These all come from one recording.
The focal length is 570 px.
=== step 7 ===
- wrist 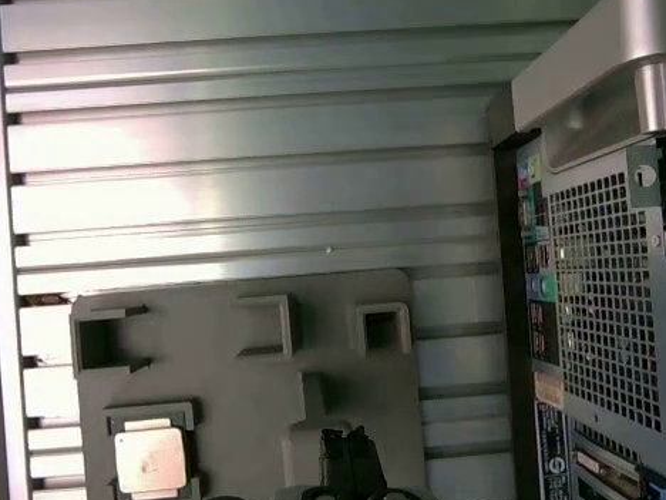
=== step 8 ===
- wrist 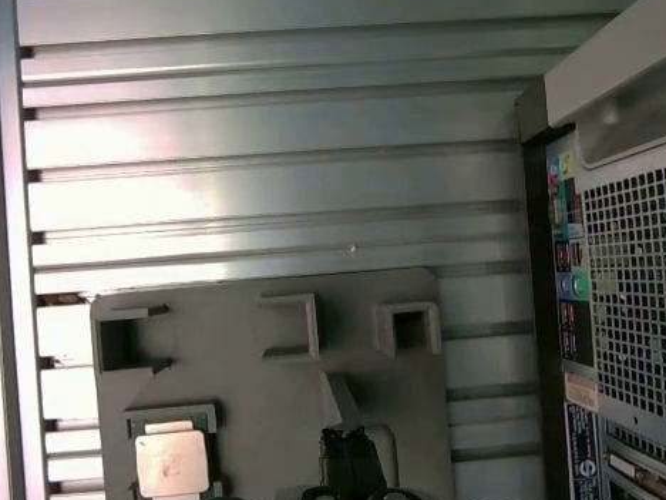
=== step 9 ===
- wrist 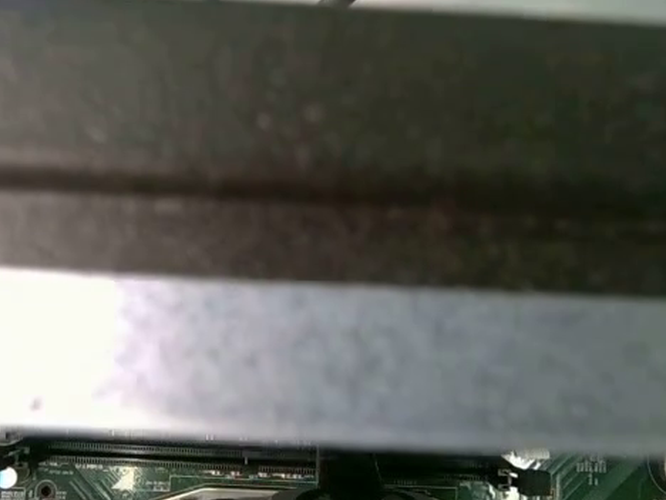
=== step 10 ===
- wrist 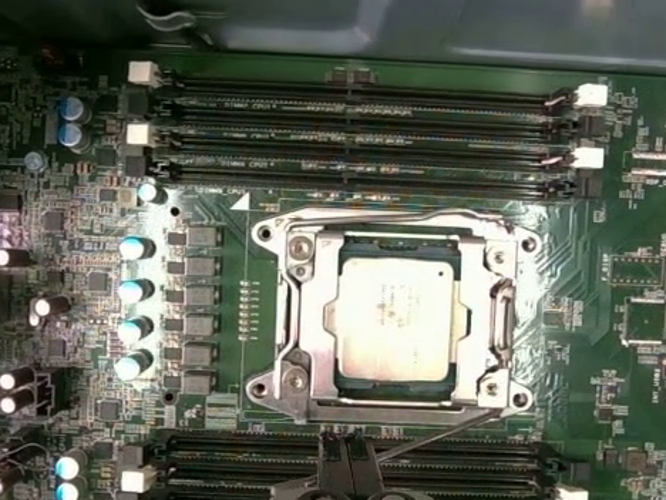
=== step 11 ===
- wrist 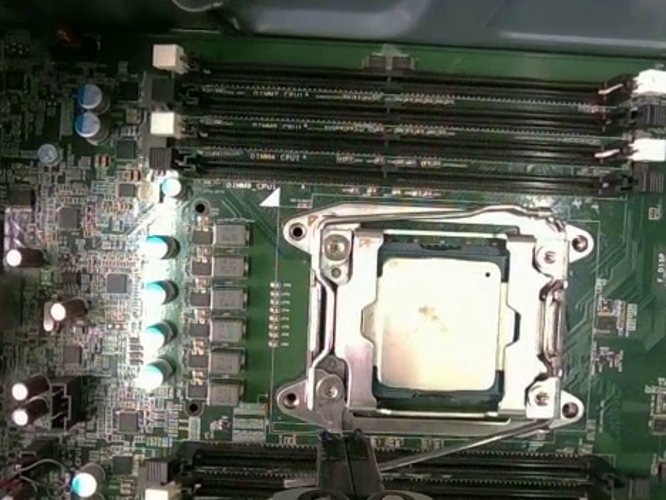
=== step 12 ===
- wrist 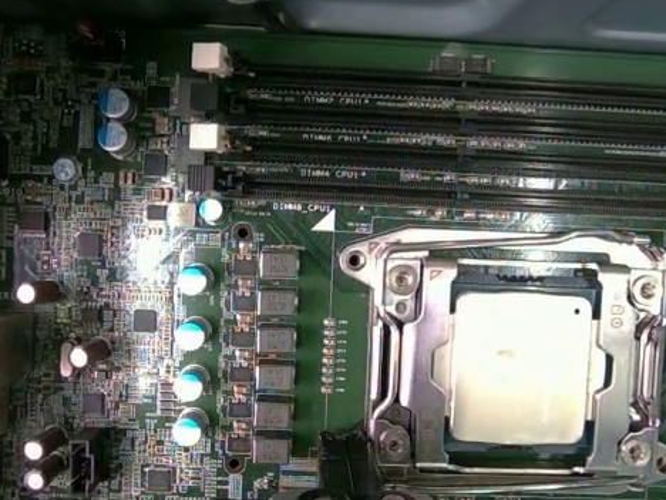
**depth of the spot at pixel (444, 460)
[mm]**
158

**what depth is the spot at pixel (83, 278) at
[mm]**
159

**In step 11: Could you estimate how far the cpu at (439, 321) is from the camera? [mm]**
183

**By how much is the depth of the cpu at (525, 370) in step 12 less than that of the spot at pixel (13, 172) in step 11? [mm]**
26

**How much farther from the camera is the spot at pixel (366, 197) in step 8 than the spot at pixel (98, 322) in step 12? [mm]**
205

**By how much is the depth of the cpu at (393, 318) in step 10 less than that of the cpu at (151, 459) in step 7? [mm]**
142

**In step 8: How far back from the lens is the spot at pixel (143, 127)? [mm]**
359

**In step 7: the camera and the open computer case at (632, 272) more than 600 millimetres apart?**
No.

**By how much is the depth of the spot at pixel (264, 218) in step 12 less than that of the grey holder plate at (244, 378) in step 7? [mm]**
197

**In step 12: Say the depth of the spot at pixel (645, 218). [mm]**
166

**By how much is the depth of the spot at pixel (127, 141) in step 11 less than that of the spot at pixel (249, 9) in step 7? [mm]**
188

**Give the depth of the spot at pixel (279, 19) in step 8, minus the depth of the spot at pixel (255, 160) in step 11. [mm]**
178

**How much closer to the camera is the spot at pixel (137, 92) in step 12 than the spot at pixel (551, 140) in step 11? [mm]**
30

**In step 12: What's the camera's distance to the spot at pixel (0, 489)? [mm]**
157

